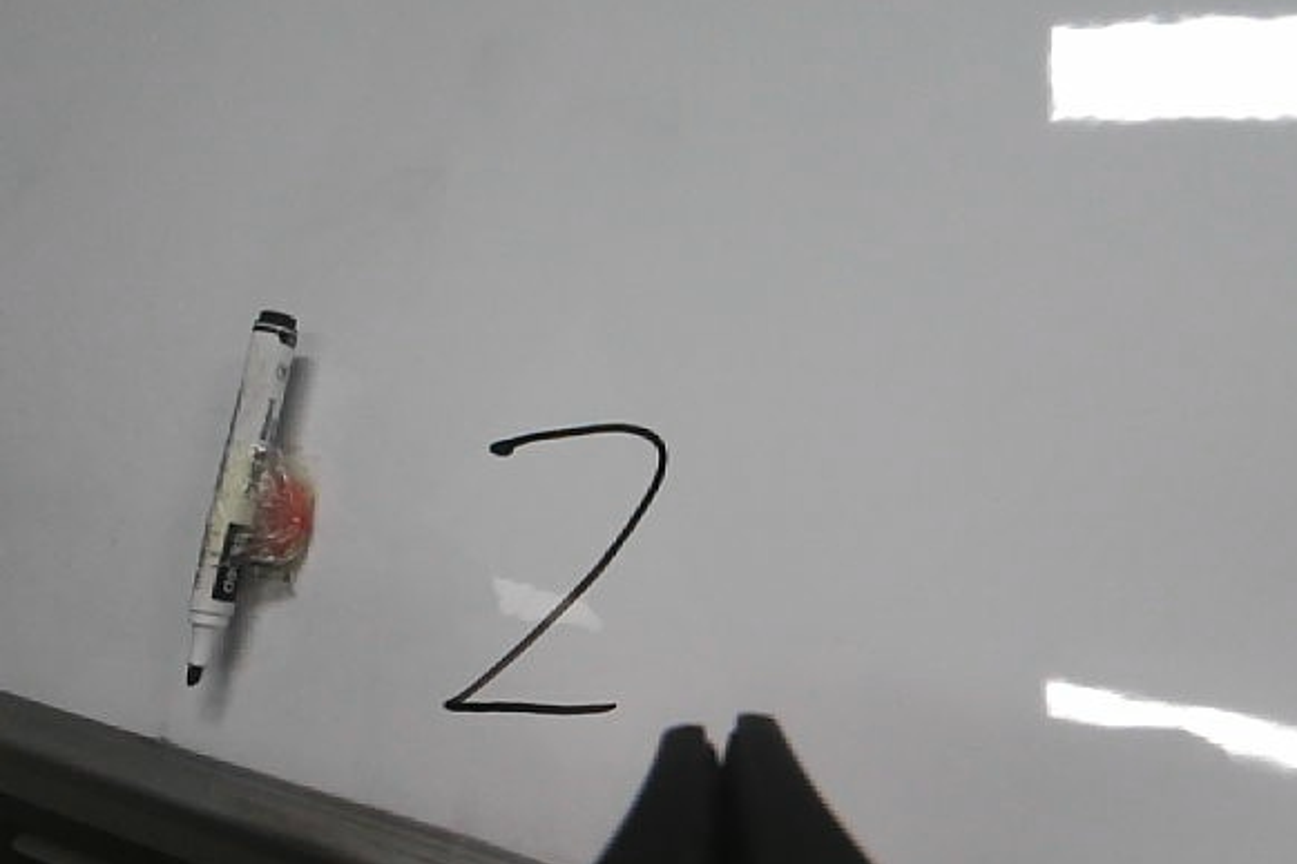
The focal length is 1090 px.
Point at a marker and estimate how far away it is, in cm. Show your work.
Position in the image: (275, 329)
Edges: (192, 684), (281, 313)
Size in the image = √((281 - 192)² + (684 - 313)²) = 382 px
True size ≈ 13.8 cm
Depth = focal length × true size / size in the image = 1090 × 13.8 / 382 = 39.4 cm
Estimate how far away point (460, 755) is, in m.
0.369
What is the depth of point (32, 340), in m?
0.492
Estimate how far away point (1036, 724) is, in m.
0.311
